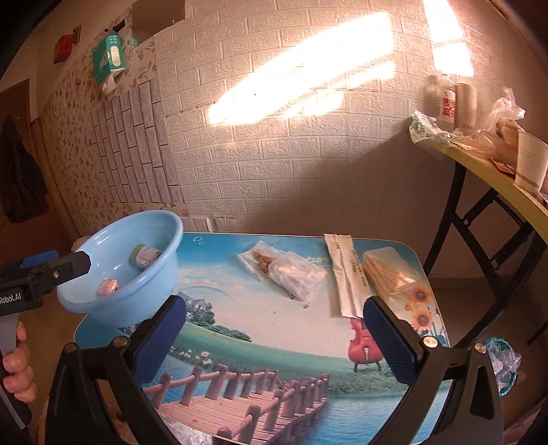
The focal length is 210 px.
Between pixel (168, 138) and pixel (183, 290), the one that lies farther from the camera is pixel (168, 138).
Pixel (440, 263) lies at roughly 0.754 metres from the camera.
The camera is separated from pixel (135, 113) by 0.702 metres.
From where the picture was taken, pixel (335, 229) is about 0.799 metres away.
Pixel (283, 293) and pixel (318, 101) differ in depth, and the closer of them is pixel (283, 293).
